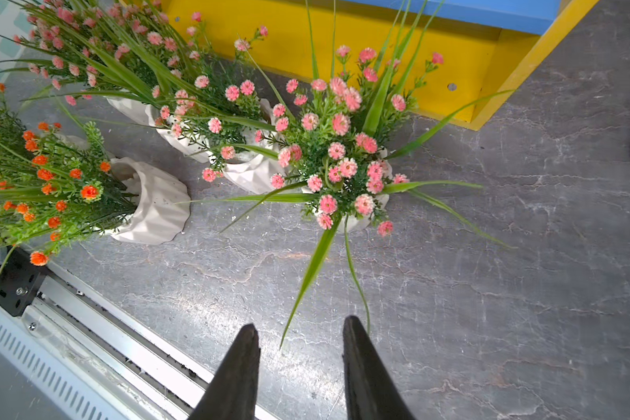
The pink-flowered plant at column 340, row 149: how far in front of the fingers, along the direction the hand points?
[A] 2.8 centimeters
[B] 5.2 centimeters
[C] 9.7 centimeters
[C] 9.7 centimeters
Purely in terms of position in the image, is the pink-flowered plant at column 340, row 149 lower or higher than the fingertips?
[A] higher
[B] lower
[A] higher
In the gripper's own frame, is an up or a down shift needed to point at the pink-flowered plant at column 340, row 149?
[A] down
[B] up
[B] up
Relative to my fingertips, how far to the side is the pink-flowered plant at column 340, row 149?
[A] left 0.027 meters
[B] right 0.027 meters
[B] right 0.027 meters
